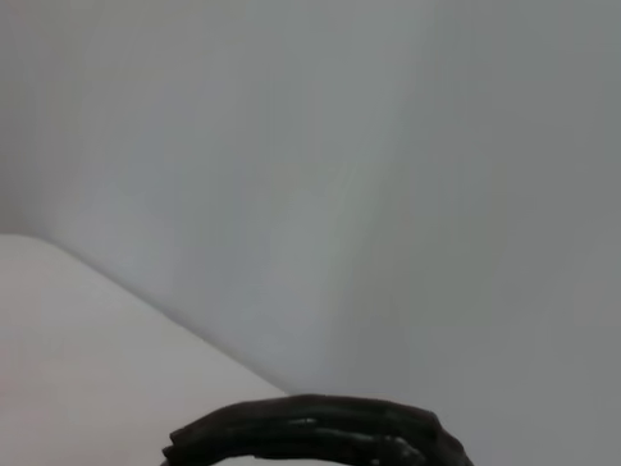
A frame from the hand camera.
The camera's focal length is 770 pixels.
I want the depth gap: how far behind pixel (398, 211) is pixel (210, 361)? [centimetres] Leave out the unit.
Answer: 9.3
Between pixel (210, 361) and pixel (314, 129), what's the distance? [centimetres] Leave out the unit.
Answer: 20.6
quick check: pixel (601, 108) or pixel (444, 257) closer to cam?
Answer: pixel (601, 108)
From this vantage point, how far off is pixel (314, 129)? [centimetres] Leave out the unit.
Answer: 59.3
